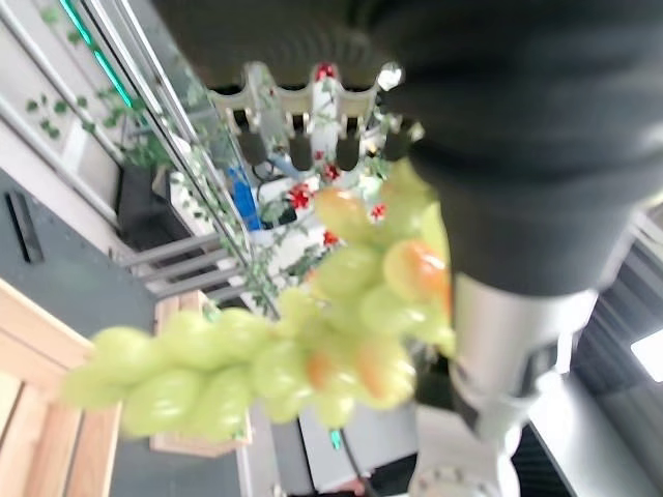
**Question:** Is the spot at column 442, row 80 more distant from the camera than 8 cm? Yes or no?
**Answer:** No

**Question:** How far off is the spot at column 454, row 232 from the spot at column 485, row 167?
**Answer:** 1.9 cm

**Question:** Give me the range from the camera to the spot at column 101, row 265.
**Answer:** 84.9 cm

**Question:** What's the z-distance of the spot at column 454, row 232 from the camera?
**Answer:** 7.7 cm

